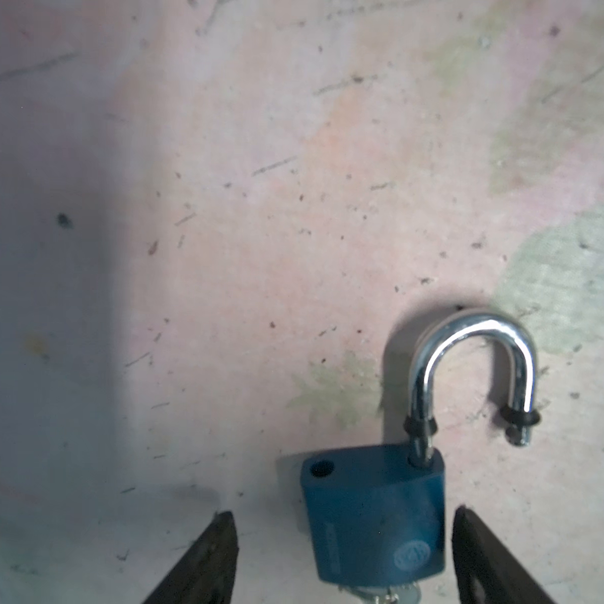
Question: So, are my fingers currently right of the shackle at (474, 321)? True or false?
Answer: false

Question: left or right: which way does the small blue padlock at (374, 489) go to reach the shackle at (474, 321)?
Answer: right

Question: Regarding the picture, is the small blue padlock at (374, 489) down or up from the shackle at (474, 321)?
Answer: down

